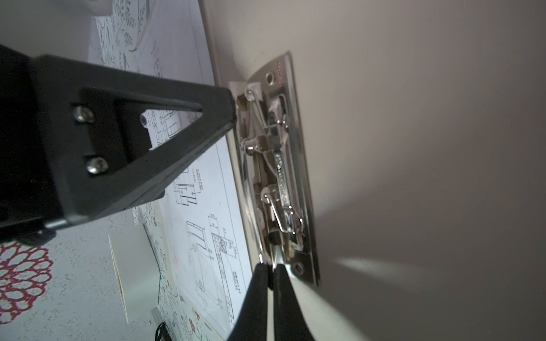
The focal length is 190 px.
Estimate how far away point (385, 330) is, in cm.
7.1
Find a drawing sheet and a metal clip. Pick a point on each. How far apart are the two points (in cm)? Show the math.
Drawing sheet: pixel (152, 34), depth ~ 19.1 cm
Metal clip: pixel (268, 134), depth ~ 8.7 cm
Offset across the image ~ 16.1 cm
Depth offset = 19.1 - 8.7 = 10.4 cm
Total distance = sqrt(offset across the image**2 + depth offset**2) = sqrt(16.1**2 + 10.4**2) = 19.2 cm
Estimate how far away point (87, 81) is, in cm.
7.8
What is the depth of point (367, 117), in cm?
6.1
